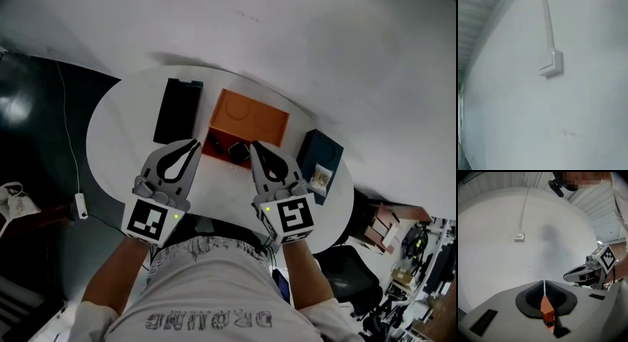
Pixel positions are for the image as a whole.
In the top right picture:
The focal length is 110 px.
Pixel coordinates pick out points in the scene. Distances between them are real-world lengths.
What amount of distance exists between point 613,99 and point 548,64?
0.799ft

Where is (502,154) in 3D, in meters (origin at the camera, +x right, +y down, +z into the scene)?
(-0.285, 0.493, 0.682)

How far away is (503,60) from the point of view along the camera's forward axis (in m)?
0.88

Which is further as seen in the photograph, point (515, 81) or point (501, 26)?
point (501, 26)

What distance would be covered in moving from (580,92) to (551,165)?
0.30 meters

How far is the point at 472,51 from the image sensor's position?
221.2 centimetres

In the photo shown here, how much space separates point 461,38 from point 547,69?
219.9cm

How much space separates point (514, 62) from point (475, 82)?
122.7 centimetres

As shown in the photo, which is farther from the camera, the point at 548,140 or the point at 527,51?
the point at 527,51

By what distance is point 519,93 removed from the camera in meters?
0.63

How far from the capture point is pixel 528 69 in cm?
60.8

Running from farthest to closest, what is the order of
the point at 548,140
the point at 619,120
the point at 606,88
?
the point at 548,140 → the point at 606,88 → the point at 619,120

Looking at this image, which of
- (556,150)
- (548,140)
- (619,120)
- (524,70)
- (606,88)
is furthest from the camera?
(524,70)

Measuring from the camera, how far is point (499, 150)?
0.73 metres

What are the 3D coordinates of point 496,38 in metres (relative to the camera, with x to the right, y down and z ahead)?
(-0.425, -0.477, 1.090)

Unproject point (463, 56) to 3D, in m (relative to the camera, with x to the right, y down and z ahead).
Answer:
(-1.810, -0.789, 2.404)

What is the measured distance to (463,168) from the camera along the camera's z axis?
158.6 cm

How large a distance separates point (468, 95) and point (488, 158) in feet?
5.35

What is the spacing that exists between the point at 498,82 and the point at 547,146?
663mm

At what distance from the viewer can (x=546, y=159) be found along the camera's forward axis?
403mm

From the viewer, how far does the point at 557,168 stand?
0.36m

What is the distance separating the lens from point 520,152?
1.738ft

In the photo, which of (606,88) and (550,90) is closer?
(606,88)
